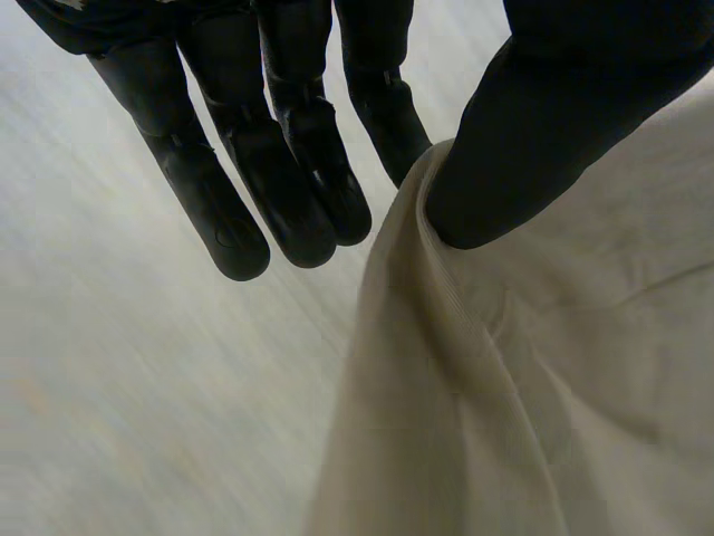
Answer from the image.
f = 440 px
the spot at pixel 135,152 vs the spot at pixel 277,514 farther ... the spot at pixel 135,152
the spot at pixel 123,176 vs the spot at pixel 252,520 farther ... the spot at pixel 123,176
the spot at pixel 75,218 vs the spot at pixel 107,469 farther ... the spot at pixel 75,218
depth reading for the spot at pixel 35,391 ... 552 mm
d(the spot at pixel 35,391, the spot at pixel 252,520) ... 322 mm
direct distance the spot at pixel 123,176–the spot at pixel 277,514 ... 531 mm
